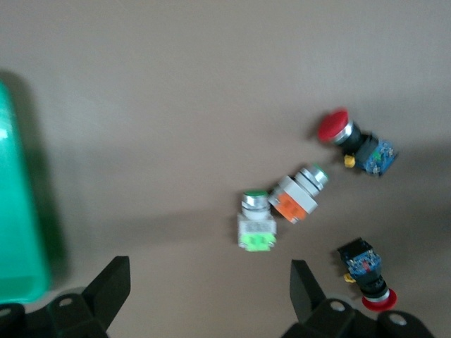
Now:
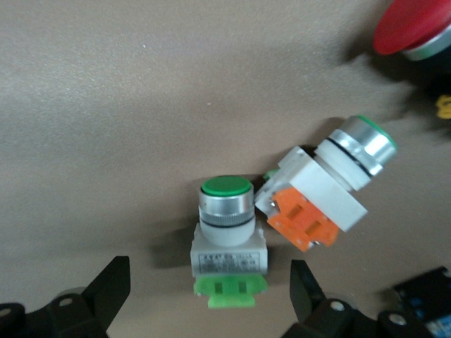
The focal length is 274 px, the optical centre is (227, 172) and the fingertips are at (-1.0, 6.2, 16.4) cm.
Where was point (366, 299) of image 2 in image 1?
[323, 256]
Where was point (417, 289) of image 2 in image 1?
[347, 248]
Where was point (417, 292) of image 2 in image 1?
[347, 249]
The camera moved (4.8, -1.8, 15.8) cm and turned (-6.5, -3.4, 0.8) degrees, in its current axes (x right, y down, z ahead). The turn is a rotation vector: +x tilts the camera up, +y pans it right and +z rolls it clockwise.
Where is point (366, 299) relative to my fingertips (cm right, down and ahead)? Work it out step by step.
Same point in image 1: (323, 256)
Lens distortion: small
Without the rotation = (323, 256) rotated by (6.5, 3.4, -0.8) degrees = (340, 223)
Shift in y = 223 - 299 = -76 px
Pixels from centre = 223 - 172 = 51 px
Depth = (focal length * move down - pixels from centre * move ahead) / shift = (274 * (-1.8) - 51 * 15.8) / (-76) = (-493.2 - 805.8) / (-76) = -1299 / (-76) = 17.1 cm
Right of the camera: about 8.7 cm
Down from the camera: about 8.1 cm
Offset = (right, down, depth) - fingertips = (8.7, 8.1, 17.1) - (-1.0, 6.2, 16.4) = (9.7, 1.9, 0.7) cm
Would the fingertips close on that exact spot? no
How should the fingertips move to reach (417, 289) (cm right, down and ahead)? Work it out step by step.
Same point in image 1: (347, 248)
Lens distortion: small
Without the rotation = (347, 248) rotated by (6.5, 3.4, -0.8) degrees = (365, 215)
Shift in y = 215 - 289 = -74 px
Pixels from centre = 215 - 172 = 43 px
Depth = (focal length * move down - pixels from centre * move ahead) / shift = (274 * (-1.8) - 43 * 15.8) / (-74) = (-493.2 - 679.4) / (-74) = -1172.6 / (-74) = 15.8 cm
Right of the camera: about 11.1 cm
Down from the camera: about 6.9 cm
Offset = (right, down, depth) - fingertips = (11.1, 6.9, 15.8) - (-1.0, 6.2, 16.4) = (12.1, 0.7, -0.6) cm
Would the fingertips close on that exact spot? no
